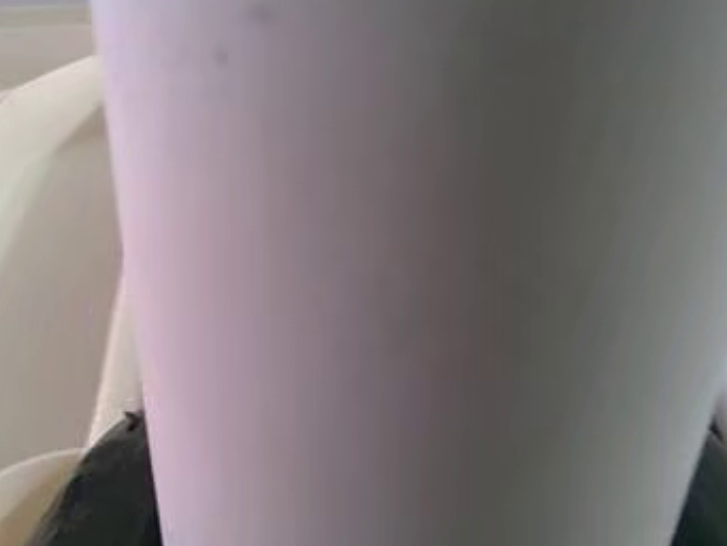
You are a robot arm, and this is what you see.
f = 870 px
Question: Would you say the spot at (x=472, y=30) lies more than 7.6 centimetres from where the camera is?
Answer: Nope.

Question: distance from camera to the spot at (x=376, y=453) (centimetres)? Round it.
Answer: It's 5 centimetres away.

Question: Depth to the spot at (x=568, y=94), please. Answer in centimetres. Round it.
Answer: Its depth is about 5 centimetres.

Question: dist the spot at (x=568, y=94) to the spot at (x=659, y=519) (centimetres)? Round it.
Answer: Just about 3 centimetres.

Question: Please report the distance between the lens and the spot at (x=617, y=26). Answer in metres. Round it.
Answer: I'd estimate 0.05 metres.

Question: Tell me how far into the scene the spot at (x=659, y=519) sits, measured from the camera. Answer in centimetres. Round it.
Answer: Maybe 6 centimetres.

